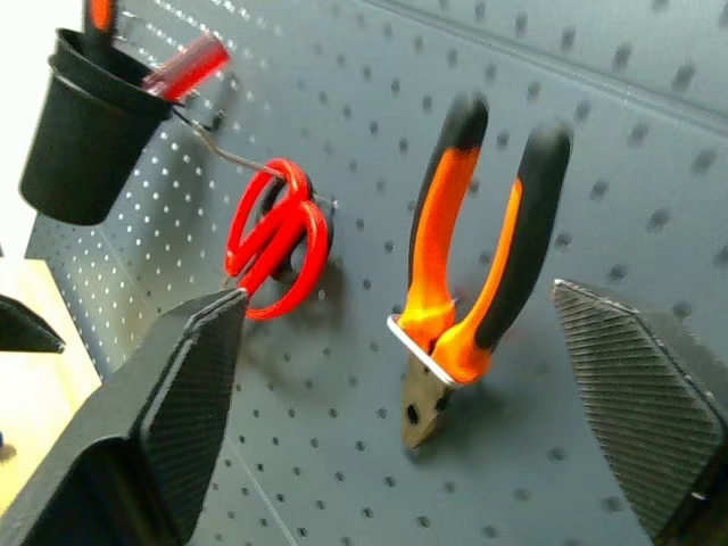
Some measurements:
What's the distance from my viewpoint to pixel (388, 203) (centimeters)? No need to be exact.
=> About 24 cm from the camera.
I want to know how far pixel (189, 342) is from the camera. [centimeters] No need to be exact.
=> Its depth is about 7 cm.
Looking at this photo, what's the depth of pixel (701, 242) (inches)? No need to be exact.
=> The depth is 6 in.
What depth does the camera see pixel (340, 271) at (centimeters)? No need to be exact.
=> The camera is 26 cm from pixel (340, 271).
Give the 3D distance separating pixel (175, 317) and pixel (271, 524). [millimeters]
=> approx 266 mm
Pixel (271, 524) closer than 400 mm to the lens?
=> yes
